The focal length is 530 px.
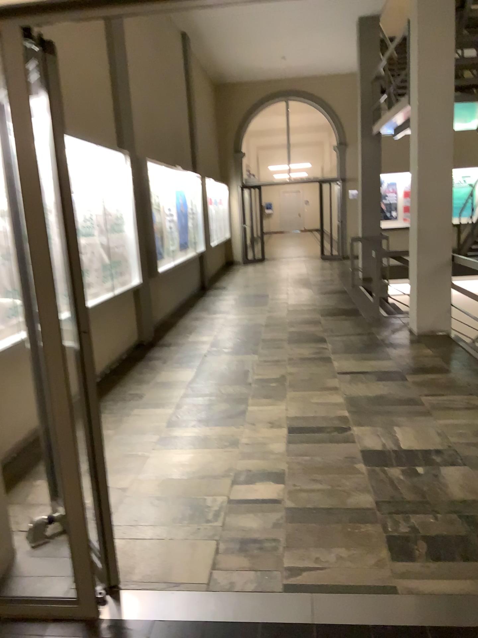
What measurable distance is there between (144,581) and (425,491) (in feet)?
4.81

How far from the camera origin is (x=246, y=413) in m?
3.90

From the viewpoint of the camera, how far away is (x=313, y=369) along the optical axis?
476cm

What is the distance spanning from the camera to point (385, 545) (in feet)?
7.54

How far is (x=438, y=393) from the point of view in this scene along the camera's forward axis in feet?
13.3

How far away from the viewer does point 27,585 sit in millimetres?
2184

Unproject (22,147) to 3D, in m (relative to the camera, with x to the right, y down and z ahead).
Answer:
(-0.70, -0.54, 1.73)

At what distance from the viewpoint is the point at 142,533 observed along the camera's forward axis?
2.49 meters

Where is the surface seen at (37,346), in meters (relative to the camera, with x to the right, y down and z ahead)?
(-0.69, 0.12, 1.82)

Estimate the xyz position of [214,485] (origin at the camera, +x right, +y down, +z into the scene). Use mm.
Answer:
(-131, 953, 2904)

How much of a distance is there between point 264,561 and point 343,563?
0.33 m

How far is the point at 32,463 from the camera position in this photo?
2014 millimetres

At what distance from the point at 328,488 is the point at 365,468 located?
1.02 feet

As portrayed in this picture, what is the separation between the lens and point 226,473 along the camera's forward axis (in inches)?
120

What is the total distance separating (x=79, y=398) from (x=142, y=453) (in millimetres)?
1457

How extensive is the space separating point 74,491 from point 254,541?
895 millimetres

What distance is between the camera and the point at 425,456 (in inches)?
122
